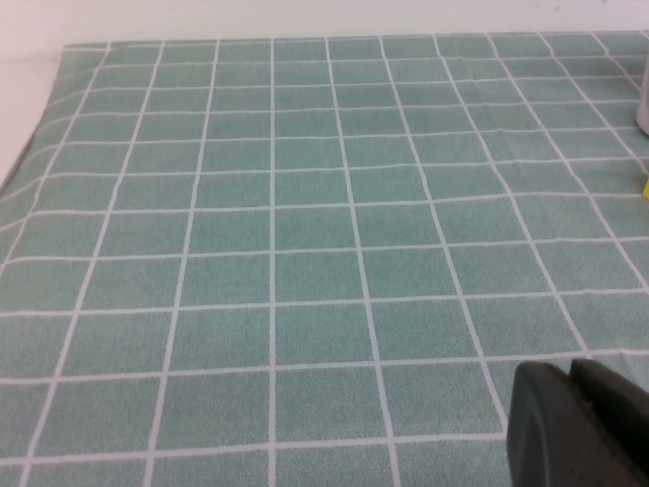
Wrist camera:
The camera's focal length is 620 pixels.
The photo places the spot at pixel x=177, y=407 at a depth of 10.4 inches.
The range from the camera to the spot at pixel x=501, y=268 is 13.1 inches.
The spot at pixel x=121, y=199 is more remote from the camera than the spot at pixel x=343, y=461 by 5.3 inches.
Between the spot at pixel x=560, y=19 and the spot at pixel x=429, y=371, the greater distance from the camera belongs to the spot at pixel x=560, y=19.
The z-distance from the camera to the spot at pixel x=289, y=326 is 11.8 inches.
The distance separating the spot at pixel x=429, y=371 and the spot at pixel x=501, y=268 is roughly 3.3 inches.
